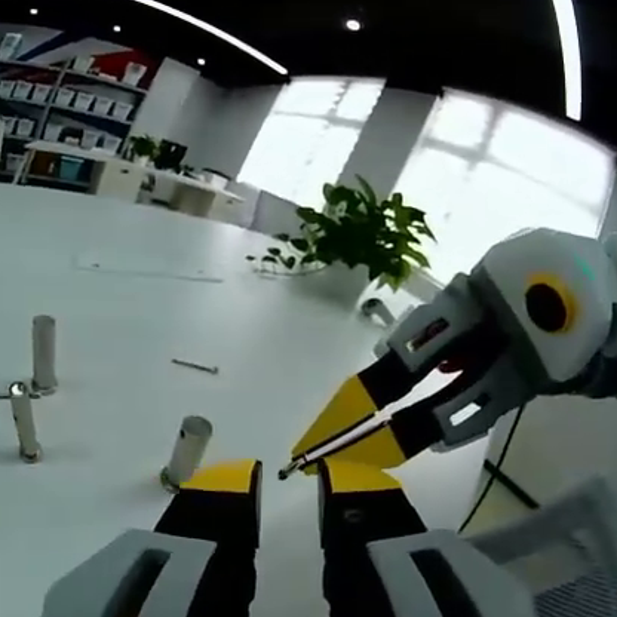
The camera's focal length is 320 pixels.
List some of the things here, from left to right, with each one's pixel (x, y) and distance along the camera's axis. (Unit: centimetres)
silver metal cylinder: [20, 398], 12.7 cm
silver metal cylinder: [45, 381], 20.0 cm
white storage bin: [89, 138], 345.8 cm
white storage bin: [110, 144], 371.6 cm
white desk: [111, 175], 224.2 cm
green potted plant: [143, 149], 268.8 cm
silver metal cylinder: [195, 433], 17.5 cm
green potted plant: [361, 238], 82.6 cm

